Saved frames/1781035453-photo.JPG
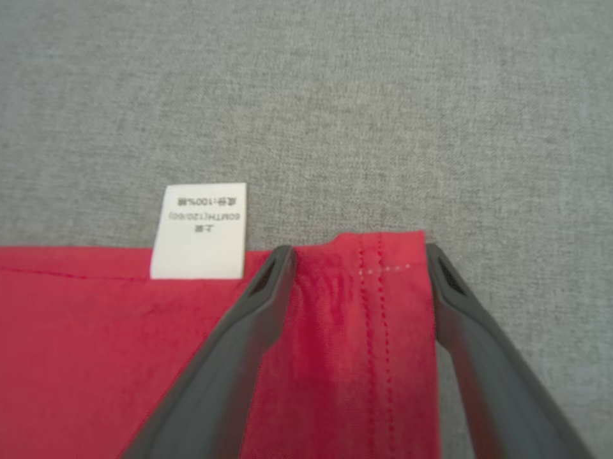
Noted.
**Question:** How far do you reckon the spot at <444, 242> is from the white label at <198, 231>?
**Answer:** Roughly 7.1 cm.

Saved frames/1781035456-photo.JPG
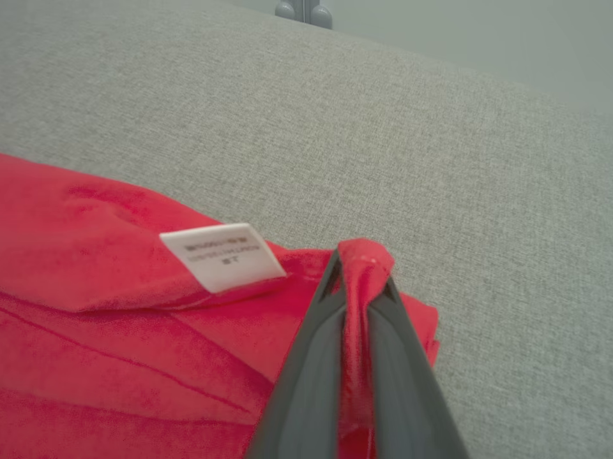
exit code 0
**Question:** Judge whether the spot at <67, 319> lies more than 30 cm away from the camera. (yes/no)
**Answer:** No.

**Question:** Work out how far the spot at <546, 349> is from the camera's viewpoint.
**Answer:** Roughly 12.8 cm.

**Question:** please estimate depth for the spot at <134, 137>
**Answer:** Roughly 18.6 cm.

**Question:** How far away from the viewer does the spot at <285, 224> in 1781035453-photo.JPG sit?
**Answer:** Roughly 9.3 cm.

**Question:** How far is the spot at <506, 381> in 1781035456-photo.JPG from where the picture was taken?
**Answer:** Roughly 12.1 cm.

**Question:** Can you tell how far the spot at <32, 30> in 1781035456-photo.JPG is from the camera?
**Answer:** Roughly 24.7 cm.

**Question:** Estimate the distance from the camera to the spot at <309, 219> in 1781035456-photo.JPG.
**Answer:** Roughly 15.9 cm.

